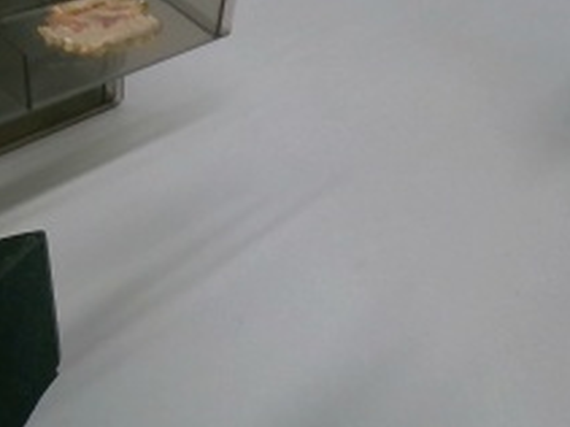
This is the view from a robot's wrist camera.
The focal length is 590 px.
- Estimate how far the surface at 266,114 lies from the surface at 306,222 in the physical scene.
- About 7 cm
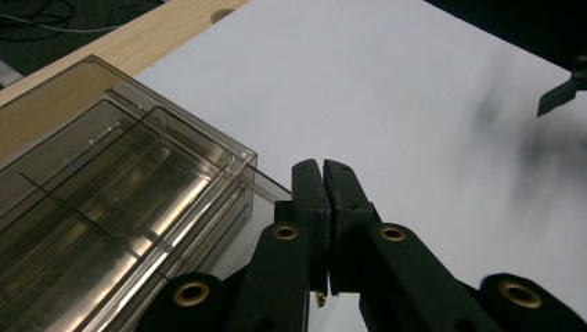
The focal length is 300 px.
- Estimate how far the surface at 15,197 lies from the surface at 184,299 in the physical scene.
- About 22 cm
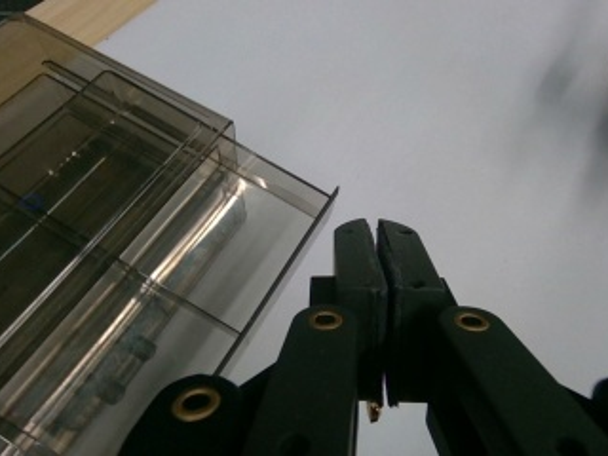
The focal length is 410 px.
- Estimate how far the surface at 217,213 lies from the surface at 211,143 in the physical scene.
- About 6 cm
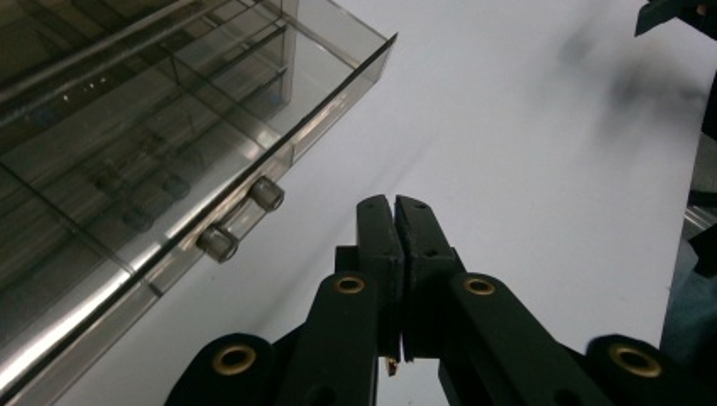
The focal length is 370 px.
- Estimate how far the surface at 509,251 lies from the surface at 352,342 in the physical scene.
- About 23 cm
